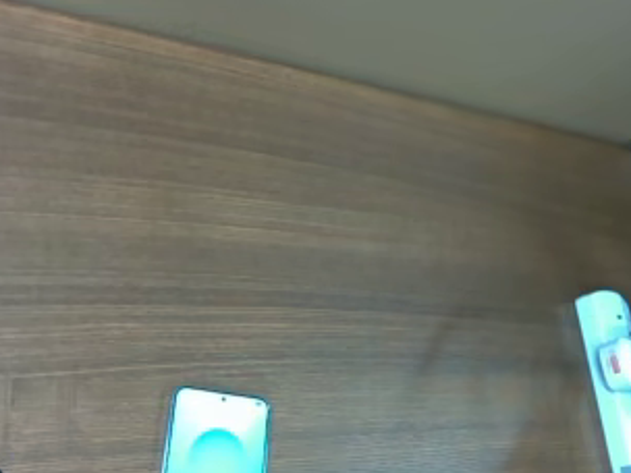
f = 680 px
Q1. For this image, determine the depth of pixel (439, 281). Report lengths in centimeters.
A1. About 60.6 cm

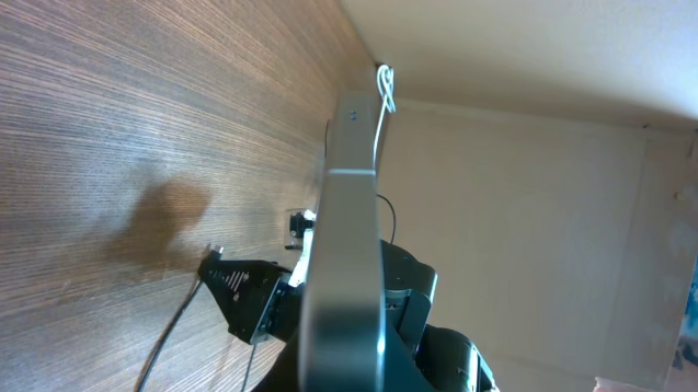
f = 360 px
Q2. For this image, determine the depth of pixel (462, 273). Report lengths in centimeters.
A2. About 95.8 cm

